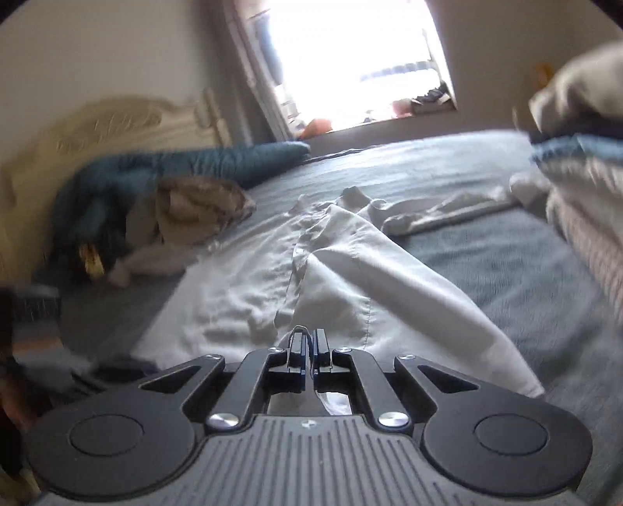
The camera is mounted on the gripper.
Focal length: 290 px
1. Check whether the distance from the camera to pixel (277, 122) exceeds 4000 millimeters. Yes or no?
No.
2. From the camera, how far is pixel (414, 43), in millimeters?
Roughly 2066 millimeters.
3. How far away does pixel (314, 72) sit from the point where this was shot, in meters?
Looks like 2.537 meters.
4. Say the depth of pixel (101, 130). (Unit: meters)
Approximately 1.173 meters.
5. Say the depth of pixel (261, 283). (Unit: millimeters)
416 millimeters or so.
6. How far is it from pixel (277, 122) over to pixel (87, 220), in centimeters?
About 178.5 centimeters.
